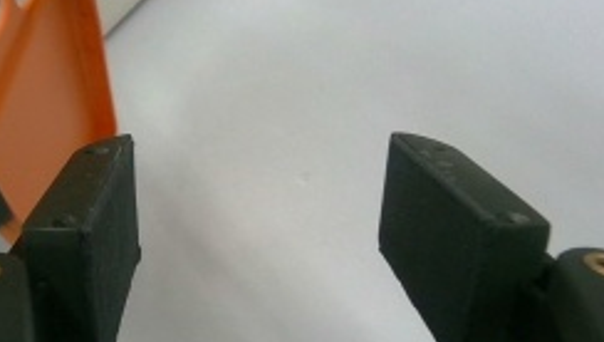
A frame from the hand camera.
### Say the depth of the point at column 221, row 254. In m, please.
Approximately 0.261 m

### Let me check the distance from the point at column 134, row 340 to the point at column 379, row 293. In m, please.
Approximately 0.121 m

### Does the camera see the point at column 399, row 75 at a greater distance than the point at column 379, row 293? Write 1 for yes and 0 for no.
1

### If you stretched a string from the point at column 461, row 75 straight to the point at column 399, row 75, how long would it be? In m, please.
Approximately 0.028 m

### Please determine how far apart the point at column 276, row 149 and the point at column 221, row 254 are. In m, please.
Approximately 0.059 m

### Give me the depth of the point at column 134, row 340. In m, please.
Approximately 0.254 m

